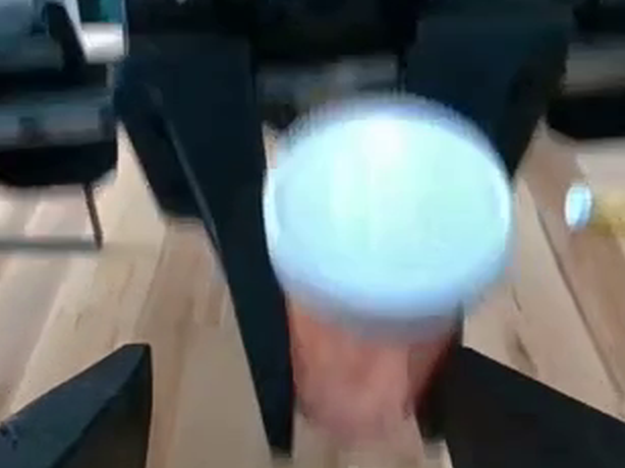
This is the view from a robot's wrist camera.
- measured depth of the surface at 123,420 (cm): 8
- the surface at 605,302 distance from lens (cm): 40
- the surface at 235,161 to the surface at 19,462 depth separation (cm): 8
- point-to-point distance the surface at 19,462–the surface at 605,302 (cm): 39
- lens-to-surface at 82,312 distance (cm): 39
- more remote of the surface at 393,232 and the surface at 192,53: surface at 192,53
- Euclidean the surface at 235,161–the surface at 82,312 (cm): 28
